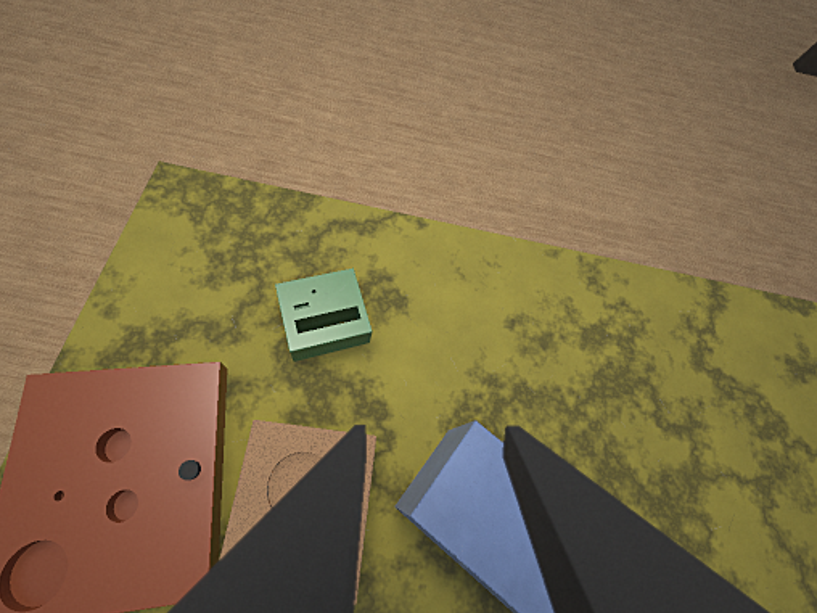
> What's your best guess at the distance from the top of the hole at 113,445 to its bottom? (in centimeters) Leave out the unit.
1.5
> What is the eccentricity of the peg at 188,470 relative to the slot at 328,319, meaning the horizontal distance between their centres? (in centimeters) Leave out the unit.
17.0
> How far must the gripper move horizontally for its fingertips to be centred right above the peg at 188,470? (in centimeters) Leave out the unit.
14.3
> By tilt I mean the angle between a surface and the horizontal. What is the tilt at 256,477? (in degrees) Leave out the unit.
0
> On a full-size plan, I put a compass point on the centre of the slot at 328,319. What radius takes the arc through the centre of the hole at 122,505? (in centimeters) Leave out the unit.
22.0
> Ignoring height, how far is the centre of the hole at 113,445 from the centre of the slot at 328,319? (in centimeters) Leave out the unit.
20.4
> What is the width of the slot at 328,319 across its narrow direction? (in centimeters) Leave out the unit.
1.4
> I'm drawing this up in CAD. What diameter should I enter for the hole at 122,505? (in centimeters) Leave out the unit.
2.3
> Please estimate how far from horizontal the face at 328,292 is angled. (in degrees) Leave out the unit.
0
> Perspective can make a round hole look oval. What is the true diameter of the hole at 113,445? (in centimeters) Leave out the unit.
2.7
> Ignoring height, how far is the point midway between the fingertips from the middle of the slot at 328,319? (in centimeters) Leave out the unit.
13.3
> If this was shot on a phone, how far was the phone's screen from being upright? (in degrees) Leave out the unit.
65
